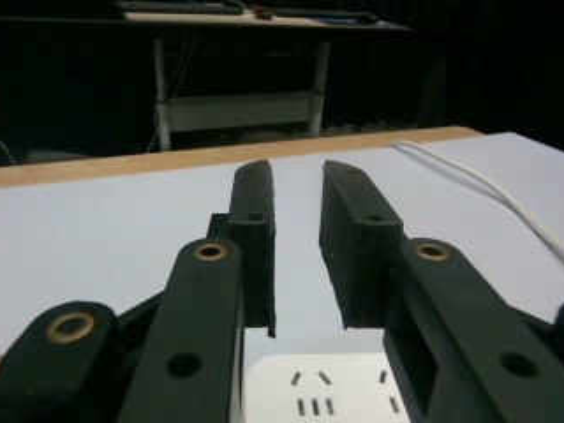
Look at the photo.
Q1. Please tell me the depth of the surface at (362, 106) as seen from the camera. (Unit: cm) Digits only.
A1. 268.0

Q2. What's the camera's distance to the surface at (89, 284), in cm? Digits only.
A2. 26.5

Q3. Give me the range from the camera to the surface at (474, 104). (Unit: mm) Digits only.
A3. 1335

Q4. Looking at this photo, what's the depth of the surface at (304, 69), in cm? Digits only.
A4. 224.8

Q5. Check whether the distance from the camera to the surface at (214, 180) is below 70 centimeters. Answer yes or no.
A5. Yes.

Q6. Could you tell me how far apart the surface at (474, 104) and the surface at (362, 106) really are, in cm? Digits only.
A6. 139.8

